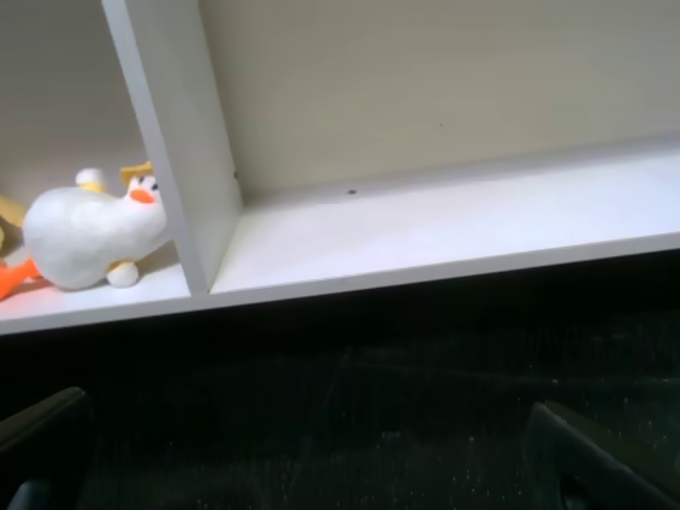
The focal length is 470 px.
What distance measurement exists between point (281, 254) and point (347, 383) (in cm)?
11.2

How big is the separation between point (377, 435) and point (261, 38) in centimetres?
35.0

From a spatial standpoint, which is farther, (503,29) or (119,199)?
(503,29)

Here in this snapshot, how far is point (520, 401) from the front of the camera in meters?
0.325

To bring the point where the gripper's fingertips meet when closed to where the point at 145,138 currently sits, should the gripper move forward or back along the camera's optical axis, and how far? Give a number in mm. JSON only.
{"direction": "forward", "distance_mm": 165}

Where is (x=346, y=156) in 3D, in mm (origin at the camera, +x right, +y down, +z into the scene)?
(6, -101, 481)

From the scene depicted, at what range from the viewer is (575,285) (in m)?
0.425

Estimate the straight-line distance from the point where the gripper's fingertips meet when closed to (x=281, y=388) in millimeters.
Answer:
276

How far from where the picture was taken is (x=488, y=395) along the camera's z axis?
1.093 feet

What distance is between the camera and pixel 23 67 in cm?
38.5

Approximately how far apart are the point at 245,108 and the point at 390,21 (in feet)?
0.509

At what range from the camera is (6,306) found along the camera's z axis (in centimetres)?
33.2

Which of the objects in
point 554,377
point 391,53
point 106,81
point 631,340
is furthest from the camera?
point 391,53

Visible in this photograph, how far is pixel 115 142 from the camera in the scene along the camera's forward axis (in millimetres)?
421

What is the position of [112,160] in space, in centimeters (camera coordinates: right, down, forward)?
(-21.5, -8.9, 42.7)

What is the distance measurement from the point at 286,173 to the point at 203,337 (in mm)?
186

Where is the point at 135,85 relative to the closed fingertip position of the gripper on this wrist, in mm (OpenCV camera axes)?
(-108, -125, 151)

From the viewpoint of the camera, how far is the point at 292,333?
415mm

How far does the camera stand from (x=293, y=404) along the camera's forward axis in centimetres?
34.8

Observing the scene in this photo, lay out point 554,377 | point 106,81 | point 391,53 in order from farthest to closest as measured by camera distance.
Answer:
point 391,53 → point 106,81 → point 554,377

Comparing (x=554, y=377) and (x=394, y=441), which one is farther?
(x=554, y=377)

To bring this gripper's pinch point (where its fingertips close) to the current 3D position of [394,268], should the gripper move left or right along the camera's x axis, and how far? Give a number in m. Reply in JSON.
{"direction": "right", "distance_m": 0.042}

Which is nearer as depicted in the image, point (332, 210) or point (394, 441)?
point (394, 441)

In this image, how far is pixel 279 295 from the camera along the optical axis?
318mm

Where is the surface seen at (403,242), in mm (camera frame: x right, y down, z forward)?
(47, -9, 351)

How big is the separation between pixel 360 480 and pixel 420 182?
0.283 metres

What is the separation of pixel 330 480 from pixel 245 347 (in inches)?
6.06
